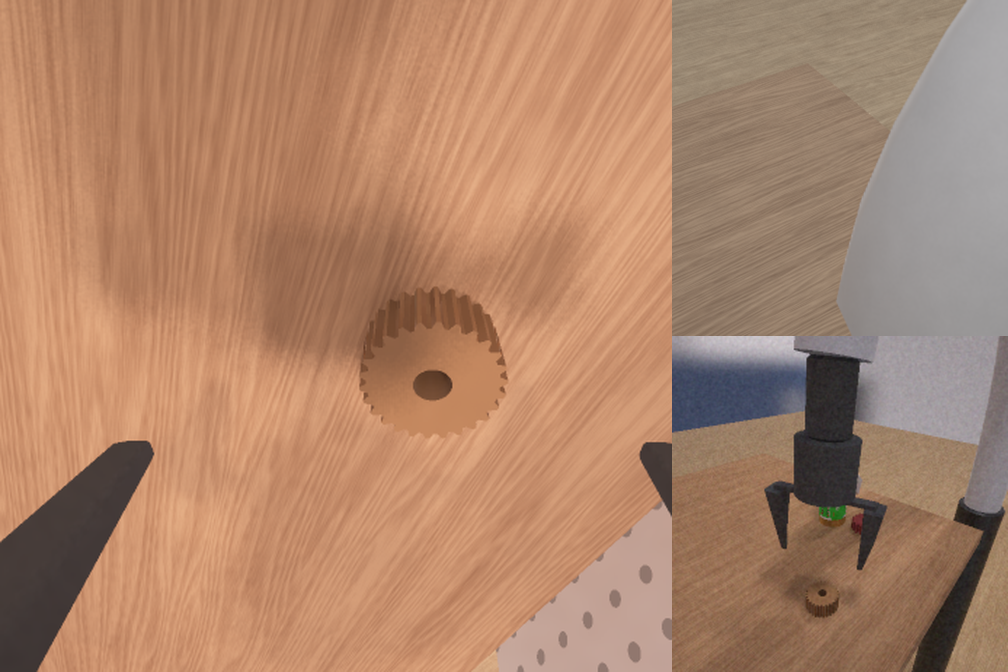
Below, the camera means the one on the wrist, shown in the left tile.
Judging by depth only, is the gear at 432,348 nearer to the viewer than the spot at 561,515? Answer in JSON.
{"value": true}
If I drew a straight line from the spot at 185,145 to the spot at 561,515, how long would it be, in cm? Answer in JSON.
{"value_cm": 19.1}
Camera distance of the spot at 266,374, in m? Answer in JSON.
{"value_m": 0.161}
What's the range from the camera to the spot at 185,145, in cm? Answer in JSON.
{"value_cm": 12.3}
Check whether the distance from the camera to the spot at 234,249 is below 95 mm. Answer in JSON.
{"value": false}
